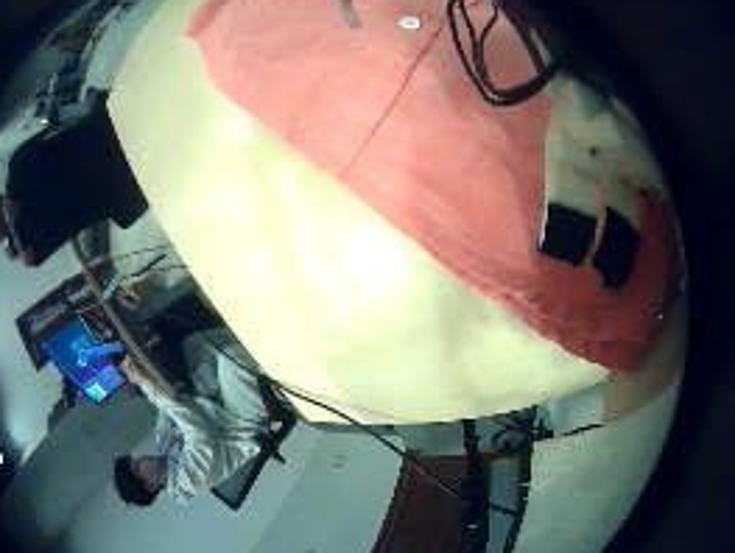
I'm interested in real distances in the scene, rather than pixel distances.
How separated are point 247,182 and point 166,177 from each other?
144mm

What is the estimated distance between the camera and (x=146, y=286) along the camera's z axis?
148.6 cm

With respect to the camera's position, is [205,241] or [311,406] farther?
[311,406]

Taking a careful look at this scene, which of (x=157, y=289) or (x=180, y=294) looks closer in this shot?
(x=180, y=294)

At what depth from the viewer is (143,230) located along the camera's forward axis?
1.185m

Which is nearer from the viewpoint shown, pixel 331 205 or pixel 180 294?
pixel 331 205

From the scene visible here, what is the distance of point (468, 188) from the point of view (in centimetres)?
11.6

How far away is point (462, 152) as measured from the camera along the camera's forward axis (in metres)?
0.109

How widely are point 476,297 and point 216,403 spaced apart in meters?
1.196

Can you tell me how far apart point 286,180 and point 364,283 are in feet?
0.346

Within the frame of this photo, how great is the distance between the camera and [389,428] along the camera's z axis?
4.664ft

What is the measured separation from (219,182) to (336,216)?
0.126 m

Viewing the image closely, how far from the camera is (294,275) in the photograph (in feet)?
0.620

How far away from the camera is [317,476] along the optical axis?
1.162 metres

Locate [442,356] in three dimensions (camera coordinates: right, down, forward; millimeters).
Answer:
(73, 71, 186)

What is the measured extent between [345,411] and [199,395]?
3.489 feet

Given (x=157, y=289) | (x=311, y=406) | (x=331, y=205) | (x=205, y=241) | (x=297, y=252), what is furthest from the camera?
(x=157, y=289)

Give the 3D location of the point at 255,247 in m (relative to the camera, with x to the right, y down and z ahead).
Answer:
(-0.107, -0.032, 0.186)

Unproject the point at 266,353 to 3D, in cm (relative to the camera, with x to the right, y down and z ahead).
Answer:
(-13.8, 10.7, 25.5)

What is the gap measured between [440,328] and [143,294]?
9.114 ft

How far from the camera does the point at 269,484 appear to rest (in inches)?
39.59

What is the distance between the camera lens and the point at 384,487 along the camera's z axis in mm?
983

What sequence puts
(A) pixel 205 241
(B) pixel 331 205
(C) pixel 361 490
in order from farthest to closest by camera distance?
(C) pixel 361 490, (A) pixel 205 241, (B) pixel 331 205
